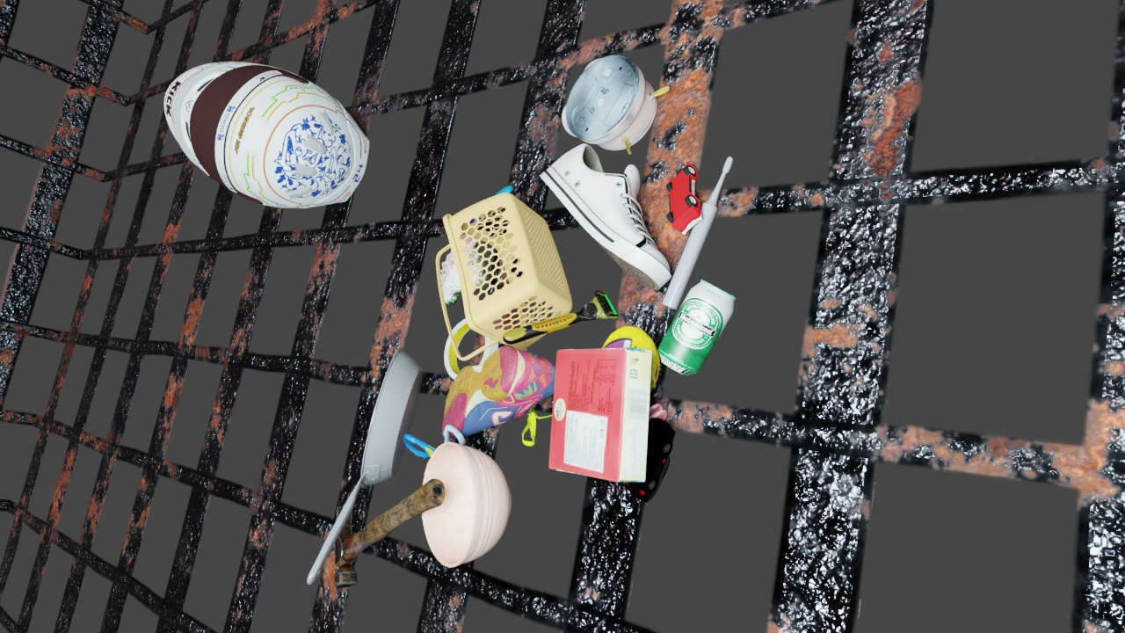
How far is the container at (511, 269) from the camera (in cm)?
107.2
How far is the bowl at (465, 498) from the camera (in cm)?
102.3
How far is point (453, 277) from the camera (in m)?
1.181
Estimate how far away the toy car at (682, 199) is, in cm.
95.3
